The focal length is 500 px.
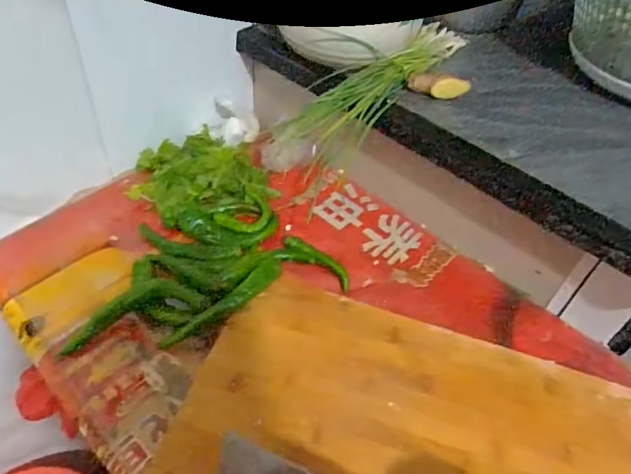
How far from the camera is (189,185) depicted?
22.55 inches

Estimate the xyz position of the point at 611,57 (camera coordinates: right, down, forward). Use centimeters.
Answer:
(31.7, -19.2, 53.6)

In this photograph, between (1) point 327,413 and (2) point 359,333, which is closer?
(1) point 327,413

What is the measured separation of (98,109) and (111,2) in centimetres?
11.3

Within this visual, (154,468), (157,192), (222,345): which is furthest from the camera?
(157,192)

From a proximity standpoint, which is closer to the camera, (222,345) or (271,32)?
(222,345)

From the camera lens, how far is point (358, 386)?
1.430 feet

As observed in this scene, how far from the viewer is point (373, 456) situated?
1.313ft

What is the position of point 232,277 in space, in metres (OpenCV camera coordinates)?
(-0.082, 0.040, 0.495)

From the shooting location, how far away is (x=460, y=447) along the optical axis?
0.408m

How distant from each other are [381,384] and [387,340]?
0.044 m

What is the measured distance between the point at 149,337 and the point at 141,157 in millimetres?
240

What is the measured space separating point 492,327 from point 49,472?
0.714 metres

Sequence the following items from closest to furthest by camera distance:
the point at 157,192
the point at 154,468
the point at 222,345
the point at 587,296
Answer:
the point at 154,468 < the point at 222,345 < the point at 587,296 < the point at 157,192

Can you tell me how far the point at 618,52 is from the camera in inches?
20.65

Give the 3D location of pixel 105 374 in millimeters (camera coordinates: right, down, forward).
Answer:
(-188, 123, 447)

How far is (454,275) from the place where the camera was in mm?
555

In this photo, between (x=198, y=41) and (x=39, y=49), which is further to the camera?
(x=198, y=41)

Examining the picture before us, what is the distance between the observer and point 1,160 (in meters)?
0.563

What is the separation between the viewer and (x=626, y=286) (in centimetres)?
47.3

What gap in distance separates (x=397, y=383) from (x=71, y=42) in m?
0.450

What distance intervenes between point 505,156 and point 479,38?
0.241 meters

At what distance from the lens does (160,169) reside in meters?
0.581
